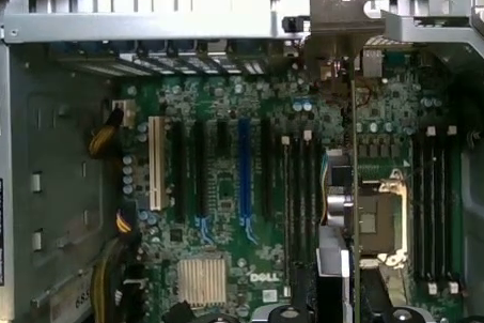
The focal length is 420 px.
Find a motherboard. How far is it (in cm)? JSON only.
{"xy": [225, 162], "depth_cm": 39.8}
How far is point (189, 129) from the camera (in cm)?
39.7
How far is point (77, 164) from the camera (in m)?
0.33
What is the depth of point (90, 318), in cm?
34.7
